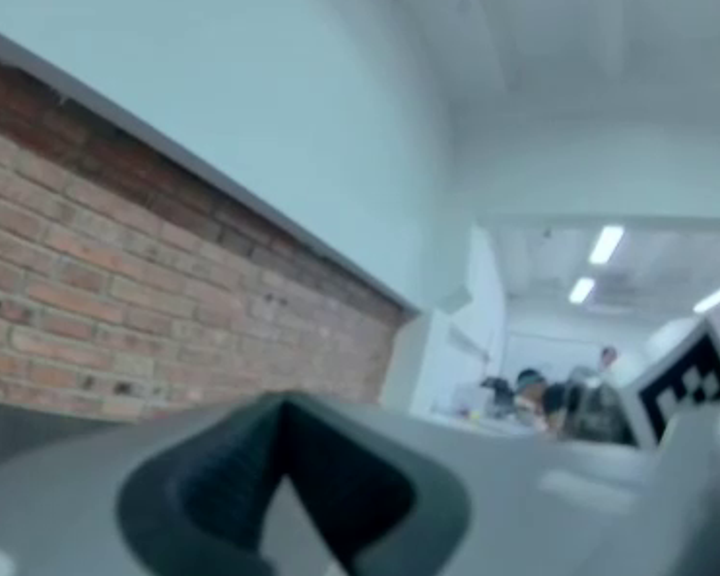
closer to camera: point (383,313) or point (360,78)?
Point (360,78)
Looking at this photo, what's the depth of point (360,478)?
7.7 centimetres
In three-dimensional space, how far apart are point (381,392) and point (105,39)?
187.2 centimetres
